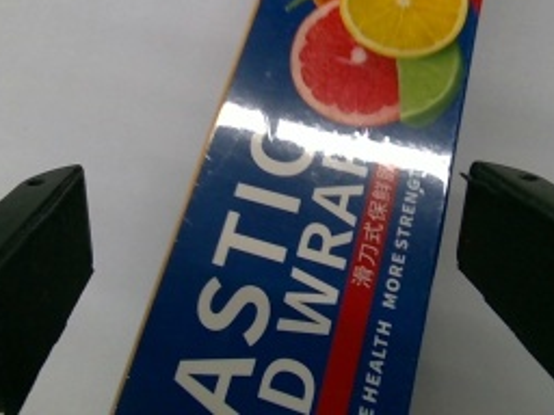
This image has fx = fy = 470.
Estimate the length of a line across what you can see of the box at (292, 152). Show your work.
True size: about 5.1 cm
Endpoints: (209, 137), (448, 181)
Apparent size = sqrt((448 - 209)^2 + (181 - 137)^2) = 243 px
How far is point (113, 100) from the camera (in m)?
0.17
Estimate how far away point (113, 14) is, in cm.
18.8
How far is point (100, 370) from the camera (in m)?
0.14
